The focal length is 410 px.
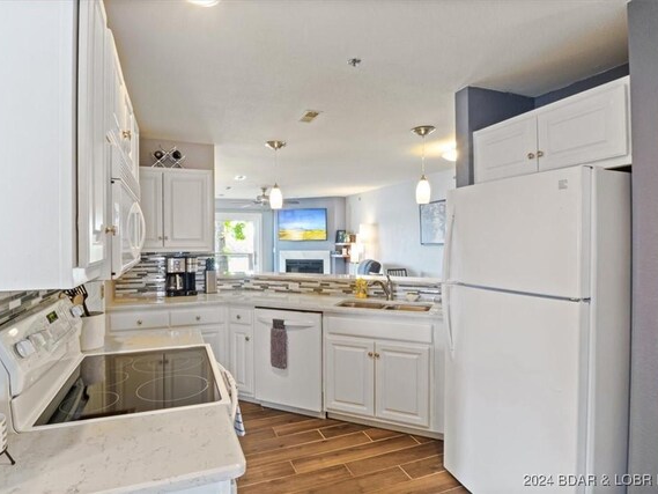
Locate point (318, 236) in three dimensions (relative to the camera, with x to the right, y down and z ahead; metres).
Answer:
(-0.23, -0.23, 8.89)

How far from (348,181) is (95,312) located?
5066 mm

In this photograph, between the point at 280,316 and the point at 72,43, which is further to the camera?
the point at 280,316

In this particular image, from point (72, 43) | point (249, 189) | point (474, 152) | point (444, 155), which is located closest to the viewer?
point (72, 43)

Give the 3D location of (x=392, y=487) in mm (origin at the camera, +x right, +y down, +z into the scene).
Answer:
(349, 1326, 2247)

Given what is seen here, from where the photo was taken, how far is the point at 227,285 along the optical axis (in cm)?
405

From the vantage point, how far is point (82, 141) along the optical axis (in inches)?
33.7

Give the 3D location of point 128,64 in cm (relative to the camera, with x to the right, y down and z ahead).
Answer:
(-108, -99, 217)

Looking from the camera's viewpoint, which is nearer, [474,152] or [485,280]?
[485,280]

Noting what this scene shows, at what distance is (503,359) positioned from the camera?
193cm

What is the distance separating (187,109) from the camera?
9.53ft

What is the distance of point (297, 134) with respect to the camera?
365cm

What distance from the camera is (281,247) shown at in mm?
9278

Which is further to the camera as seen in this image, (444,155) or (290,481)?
(444,155)

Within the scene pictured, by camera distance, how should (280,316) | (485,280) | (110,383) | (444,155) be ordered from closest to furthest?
(110,383)
(485,280)
(280,316)
(444,155)

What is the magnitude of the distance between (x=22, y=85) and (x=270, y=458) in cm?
240

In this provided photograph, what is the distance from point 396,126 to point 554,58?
1365mm

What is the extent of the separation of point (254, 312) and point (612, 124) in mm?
2612

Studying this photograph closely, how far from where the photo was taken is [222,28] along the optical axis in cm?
183

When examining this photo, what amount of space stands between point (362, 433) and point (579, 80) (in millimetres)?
2663

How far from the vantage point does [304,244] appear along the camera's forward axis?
9.07 m

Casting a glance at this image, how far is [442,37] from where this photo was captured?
195 cm

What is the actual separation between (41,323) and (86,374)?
35 centimetres
